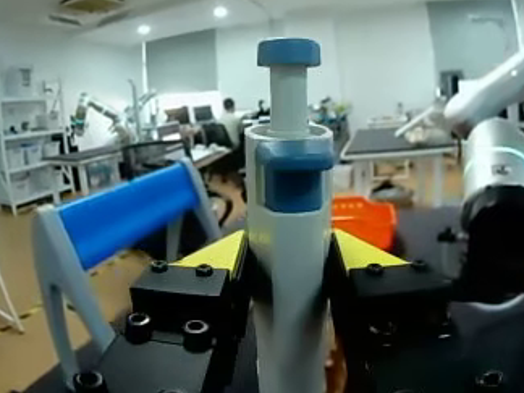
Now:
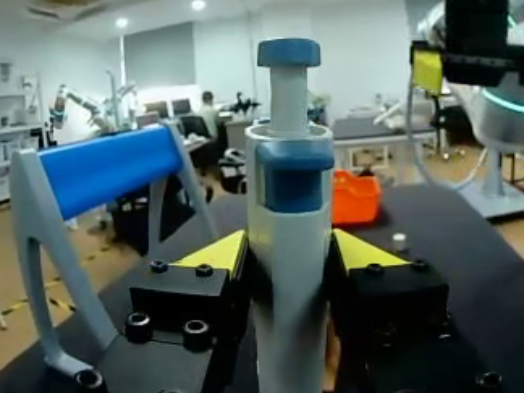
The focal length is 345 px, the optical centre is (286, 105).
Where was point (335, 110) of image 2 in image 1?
[356, 119]
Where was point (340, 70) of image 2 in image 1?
[363, 78]
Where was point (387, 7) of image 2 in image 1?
[409, 14]
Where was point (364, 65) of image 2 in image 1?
[386, 73]
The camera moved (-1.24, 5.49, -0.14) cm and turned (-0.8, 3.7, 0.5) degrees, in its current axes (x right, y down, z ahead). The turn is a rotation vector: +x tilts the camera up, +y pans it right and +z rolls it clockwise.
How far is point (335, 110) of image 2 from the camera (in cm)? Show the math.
Same point in image 1: (356, 119)
Lens distortion: small
With the camera's turn undone = (356, 119) rotated by (0.8, -3.7, -0.5) degrees = (333, 114)
Parallax in y = 114 - 110 = 4 px, too small to triangulate
Depth ≈ 554.0 cm
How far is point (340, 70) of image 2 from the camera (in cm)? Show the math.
Same point in image 1: (363, 78)
Lens distortion: small
With the camera's turn undone = (363, 78) rotated by (0.8, -3.7, -0.5) degrees = (340, 73)
Parallax in y = 73 - 70 = 3 px, too small to triangulate
Depth ≈ 553.1 cm
